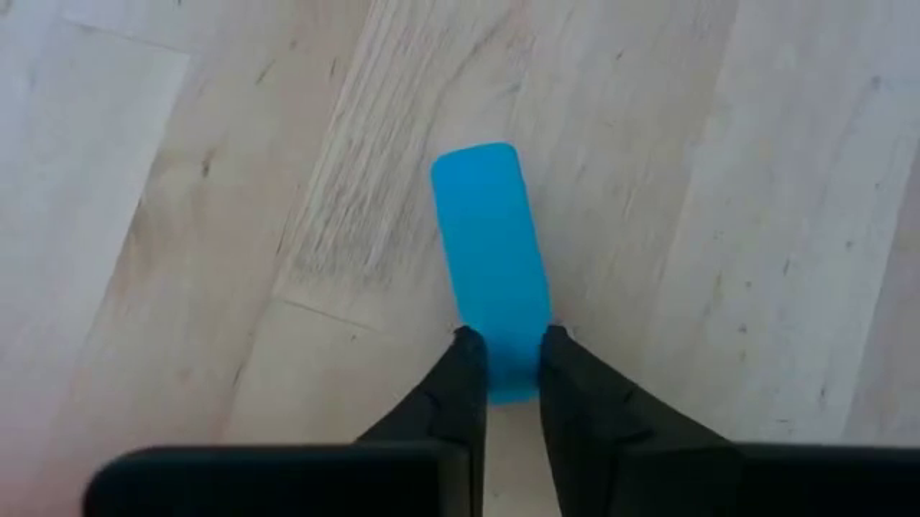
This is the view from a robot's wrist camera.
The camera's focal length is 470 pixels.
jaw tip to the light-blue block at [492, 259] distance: 2.5 cm
